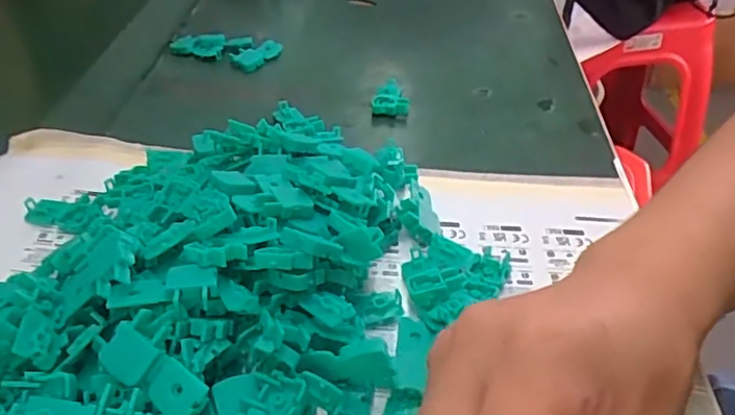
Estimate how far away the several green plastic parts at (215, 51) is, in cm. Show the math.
Edge pixels: (169, 43), (276, 58)
Physical span ≈ 9.0 cm
Span in pixels = √((276 − 169)² + (58 − 43)²) = 108 px
Focal length ≈ 630 px
Distance = focal length × physical span ÷ span in pixels = 630 × 9.0 ÷ 108 = 52.5 cm
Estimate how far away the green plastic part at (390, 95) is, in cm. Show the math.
Edge pixels: (371, 101), (409, 101)
Physical span ≈ 2.8 cm
Span in pixels = 409 − 371 = 38 px
Distance = focal length × physical span ÷ span in pixels = 630 × 2.8 ÷ 38 = 46.4 cm
